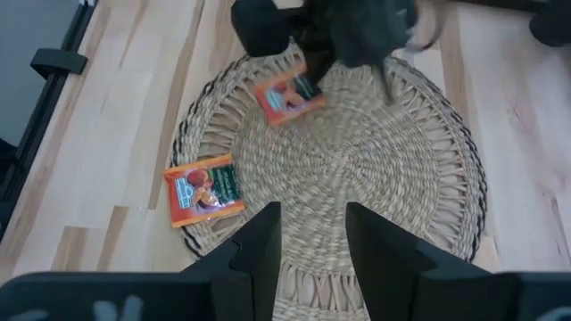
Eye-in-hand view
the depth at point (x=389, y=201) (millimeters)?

335 mm

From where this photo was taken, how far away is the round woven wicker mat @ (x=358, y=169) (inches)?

13.5 in

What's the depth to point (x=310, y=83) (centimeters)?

32.9 cm

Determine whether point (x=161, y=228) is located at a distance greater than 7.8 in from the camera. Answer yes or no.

yes

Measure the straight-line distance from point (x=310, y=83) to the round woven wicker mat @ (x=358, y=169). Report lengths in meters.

0.115 m

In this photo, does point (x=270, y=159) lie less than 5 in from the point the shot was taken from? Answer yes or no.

no

